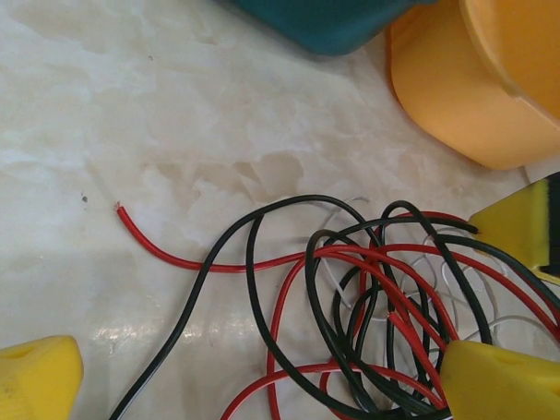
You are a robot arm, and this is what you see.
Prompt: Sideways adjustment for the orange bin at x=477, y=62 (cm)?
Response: Right 11.5 centimeters.

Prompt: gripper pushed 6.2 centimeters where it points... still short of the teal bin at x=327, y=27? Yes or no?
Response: Yes.

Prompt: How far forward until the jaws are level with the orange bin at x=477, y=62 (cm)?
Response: Around 14.2 centimeters.

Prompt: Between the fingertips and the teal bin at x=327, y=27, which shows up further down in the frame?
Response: The fingertips.

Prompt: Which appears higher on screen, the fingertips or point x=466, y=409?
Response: The fingertips.

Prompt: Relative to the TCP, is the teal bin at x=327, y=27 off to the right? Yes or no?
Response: Yes.

